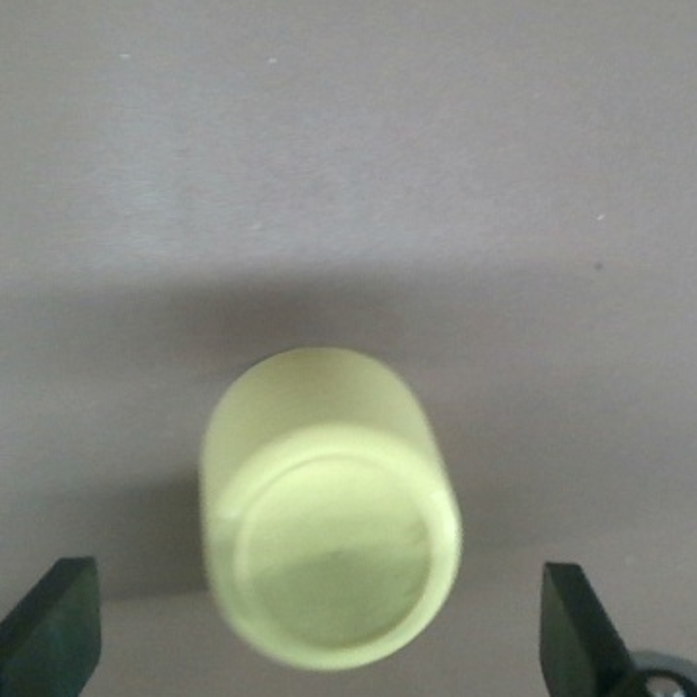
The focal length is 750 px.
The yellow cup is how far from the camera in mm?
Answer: 165 millimetres.
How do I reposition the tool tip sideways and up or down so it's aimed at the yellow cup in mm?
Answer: Left 0 millimetres; up 18 millimetres.
